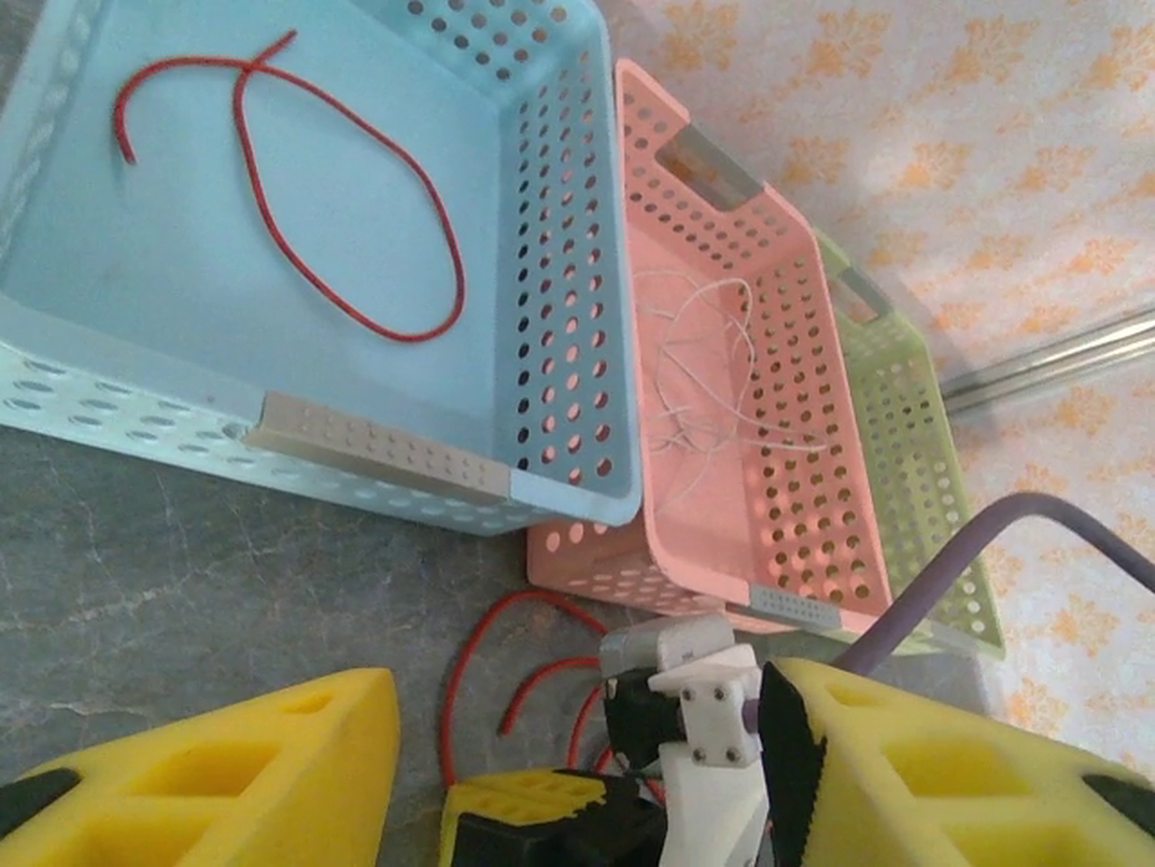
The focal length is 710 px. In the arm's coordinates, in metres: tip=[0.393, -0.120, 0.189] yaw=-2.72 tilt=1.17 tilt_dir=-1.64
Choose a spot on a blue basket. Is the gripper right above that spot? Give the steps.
Blue basket: pixel (163, 335)
Going straight down, the gripper lands at: (136, 763)
Error right in the picture ≈ -0.028 m, ignoring height (the point only appears right of the landing spot because of the viewpoint)
Error up in the picture ≈ 0.132 m
Picture right, in the arm's axes = (cos(yaw), sin(yaw)) = (cos(-2.72), sin(-2.72)) = (-0.912, -0.409)
Picture up, in the arm's axes = (-sin(yaw), cos(yaw)) = (0.409, -0.912)
Move = error right · picture right + error up · picture up = -0.028 · (-0.912, -0.409) + 0.132 · (0.409, -0.912) = (0.080, -0.109) m
Target = tip + move = (0.393, -0.120) + (0.080, -0.109) = (0.473, -0.229) m
Distance to move = √(0.080² + (-0.109)²) = 0.135 m
Lined up (within 0.02 m)? 0.135 ≥ 0.02, so no
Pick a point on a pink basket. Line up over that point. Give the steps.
Pink basket: pixel (764, 533)
Going straight down, the gripper lands at: (136, 763)
Error right in the picture ≈ 0.327 m
Error up in the picture ≈ 0.148 m
Picture right, in the arm's axes = (cos(yaw), sin(yaw)) = (cos(-2.72), sin(-2.72)) = (-0.912, -0.409)
Picture up, in the arm's axes = (-sin(yaw), cos(yaw)) = (0.409, -0.912)
Move = error right · picture right + error up · picture up = 0.327 · (-0.912, -0.409) + 0.148 · (0.409, -0.912) = (-0.238, -0.269) m
Target = tip + move = (0.393, -0.120) + (-0.238, -0.269) = (0.155, -0.389) m
Distance to move = √((-0.238)² + (-0.269)²) = 0.359 m
Lined up already (within 0.02 m)? 0.359 ≥ 0.02, so no
